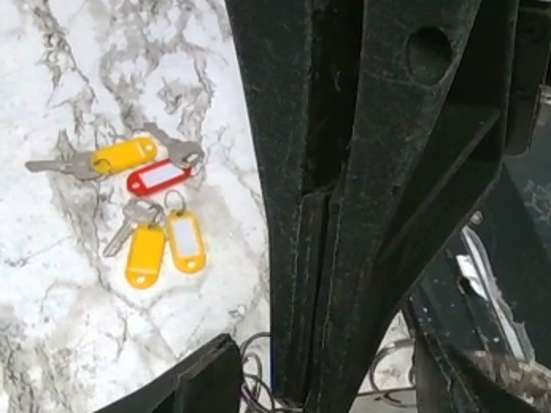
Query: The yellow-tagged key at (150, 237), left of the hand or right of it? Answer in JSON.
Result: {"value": "left"}
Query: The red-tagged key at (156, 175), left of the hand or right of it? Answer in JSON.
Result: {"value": "left"}
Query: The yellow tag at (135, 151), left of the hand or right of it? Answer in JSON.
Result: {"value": "left"}
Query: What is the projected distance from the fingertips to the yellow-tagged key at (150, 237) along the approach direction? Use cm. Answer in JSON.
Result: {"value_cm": 21.9}
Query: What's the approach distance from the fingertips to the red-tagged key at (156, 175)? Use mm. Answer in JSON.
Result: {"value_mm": 270}
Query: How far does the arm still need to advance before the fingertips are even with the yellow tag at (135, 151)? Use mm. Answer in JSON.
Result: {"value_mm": 288}
